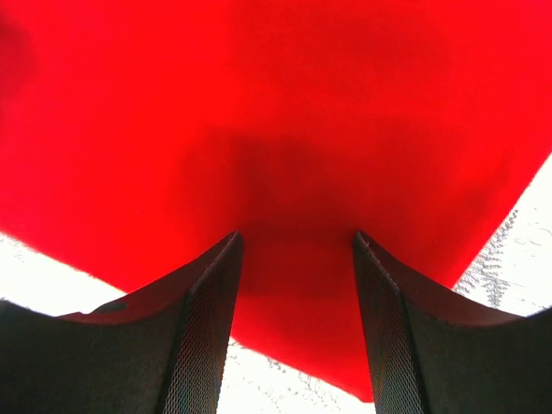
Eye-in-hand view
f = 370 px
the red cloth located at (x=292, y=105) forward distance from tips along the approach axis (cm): 3
